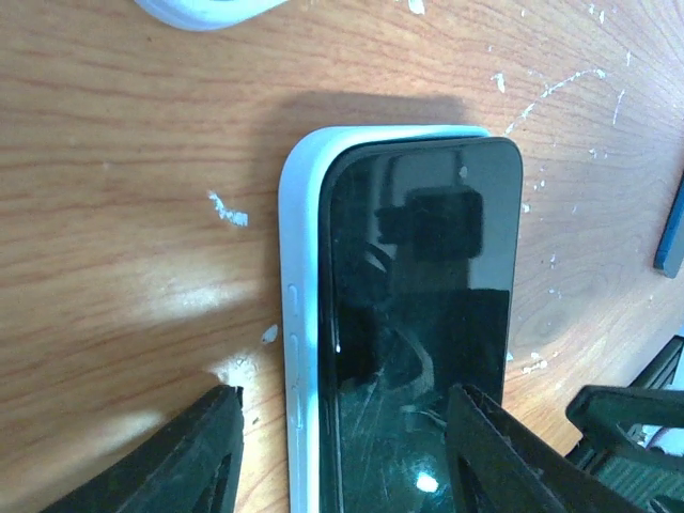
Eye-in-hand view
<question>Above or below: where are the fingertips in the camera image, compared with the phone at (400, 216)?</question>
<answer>Below</answer>
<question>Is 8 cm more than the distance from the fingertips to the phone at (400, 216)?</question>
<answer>Yep</answer>
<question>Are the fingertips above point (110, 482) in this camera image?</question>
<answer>Yep</answer>
